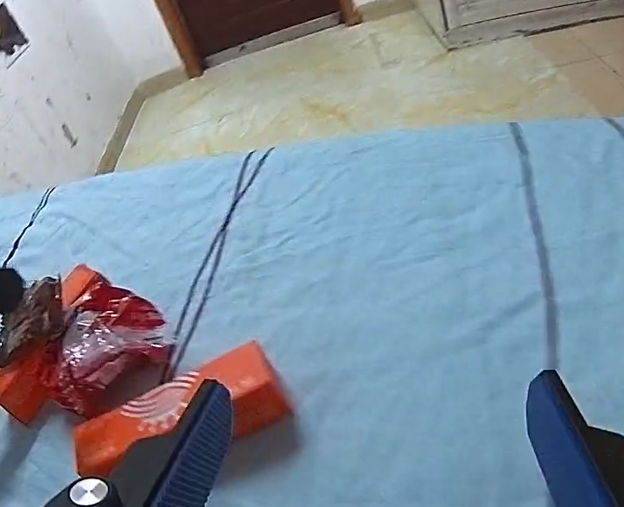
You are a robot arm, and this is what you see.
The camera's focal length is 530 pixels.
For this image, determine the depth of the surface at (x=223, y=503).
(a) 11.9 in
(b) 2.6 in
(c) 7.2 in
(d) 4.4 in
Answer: c
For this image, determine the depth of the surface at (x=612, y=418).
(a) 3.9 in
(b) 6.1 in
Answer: b
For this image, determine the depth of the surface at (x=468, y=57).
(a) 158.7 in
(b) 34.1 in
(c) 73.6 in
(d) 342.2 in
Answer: c
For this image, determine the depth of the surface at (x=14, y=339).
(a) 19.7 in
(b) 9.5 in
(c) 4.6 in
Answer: b
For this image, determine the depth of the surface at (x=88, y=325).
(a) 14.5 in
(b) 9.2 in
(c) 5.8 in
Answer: b
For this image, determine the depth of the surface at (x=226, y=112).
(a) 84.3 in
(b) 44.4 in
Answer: a
